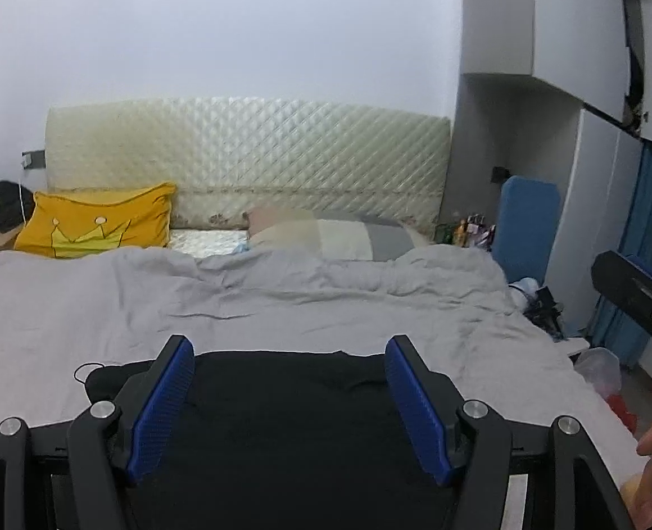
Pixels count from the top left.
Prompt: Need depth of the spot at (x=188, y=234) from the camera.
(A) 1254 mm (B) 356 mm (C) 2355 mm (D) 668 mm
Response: A

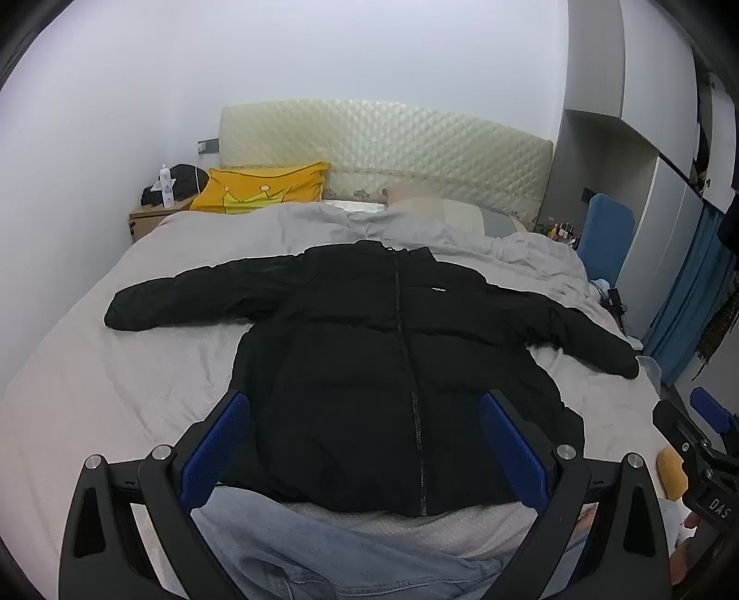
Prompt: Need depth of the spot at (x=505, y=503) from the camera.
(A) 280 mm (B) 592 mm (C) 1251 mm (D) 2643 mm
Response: A

